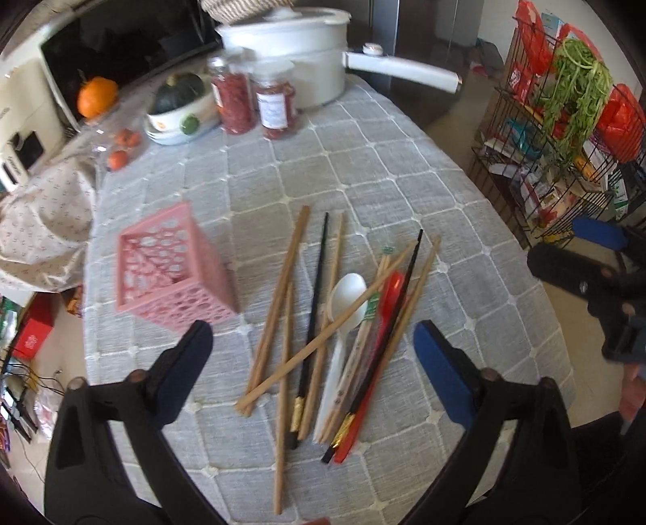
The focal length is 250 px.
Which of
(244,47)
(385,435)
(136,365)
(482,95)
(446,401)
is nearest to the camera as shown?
(446,401)

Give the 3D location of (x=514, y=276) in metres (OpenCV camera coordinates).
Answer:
(0.247, 0.027, 0.227)

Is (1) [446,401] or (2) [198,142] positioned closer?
(1) [446,401]

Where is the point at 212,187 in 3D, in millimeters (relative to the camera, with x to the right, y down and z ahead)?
(-137, -92, 315)

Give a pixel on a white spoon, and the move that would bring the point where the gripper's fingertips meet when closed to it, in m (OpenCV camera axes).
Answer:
(343, 303), offset (0.029, 0.010, 0.092)

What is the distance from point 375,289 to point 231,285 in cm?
14.4

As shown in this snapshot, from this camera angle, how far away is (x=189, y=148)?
362mm

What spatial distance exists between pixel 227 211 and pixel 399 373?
263mm

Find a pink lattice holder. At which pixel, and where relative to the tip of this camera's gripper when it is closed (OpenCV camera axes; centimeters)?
[170, 267], offset (-14.4, -2.2, 9.3)

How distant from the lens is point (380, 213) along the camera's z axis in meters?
0.282

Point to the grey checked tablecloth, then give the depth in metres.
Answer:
(363, 170), 0.317 metres

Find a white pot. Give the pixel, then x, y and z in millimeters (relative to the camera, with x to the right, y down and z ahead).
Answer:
(299,57), at (-19, -295, 286)

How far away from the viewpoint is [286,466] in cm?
15.9

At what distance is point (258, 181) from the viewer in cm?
31.5

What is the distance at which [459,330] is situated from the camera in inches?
8.21

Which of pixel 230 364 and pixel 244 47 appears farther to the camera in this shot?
pixel 244 47

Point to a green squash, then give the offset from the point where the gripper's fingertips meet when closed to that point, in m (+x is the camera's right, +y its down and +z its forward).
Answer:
[176, 94], offset (-0.229, -0.304, 0.179)

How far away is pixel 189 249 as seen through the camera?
156mm

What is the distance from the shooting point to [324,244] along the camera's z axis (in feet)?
0.861

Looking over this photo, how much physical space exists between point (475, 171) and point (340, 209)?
0.476 meters

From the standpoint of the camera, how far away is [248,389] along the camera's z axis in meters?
0.195

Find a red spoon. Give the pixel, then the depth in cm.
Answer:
(390,291), 22.7 cm

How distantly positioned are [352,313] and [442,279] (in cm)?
10.7
